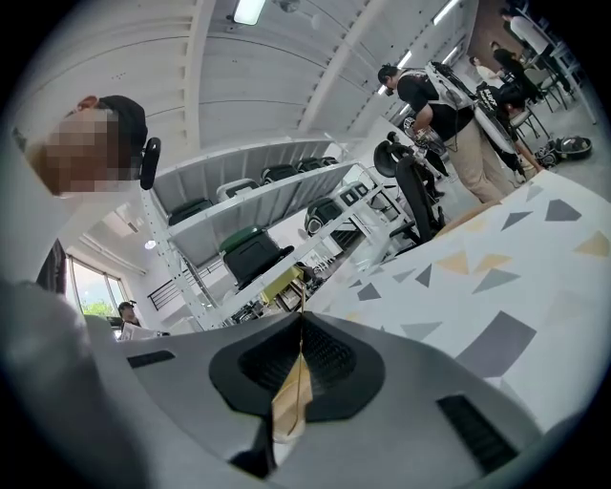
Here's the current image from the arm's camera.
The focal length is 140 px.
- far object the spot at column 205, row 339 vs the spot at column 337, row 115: spot at column 337, row 115
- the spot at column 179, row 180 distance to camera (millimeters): 732
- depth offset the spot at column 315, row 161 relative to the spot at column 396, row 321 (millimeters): 1096
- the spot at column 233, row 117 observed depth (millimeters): 1467
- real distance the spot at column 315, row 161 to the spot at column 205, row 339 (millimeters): 1531
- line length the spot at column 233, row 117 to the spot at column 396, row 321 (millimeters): 2465
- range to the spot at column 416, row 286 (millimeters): 270
